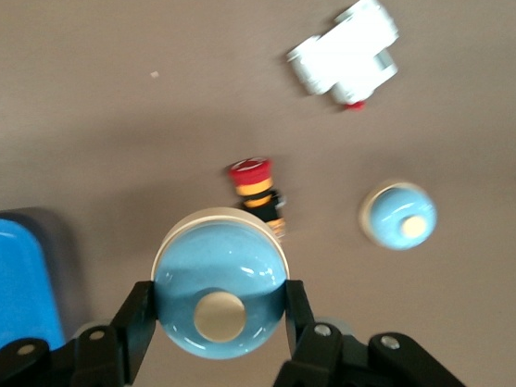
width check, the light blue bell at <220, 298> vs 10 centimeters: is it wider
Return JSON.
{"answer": false}
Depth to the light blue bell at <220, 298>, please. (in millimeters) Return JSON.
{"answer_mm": 135}
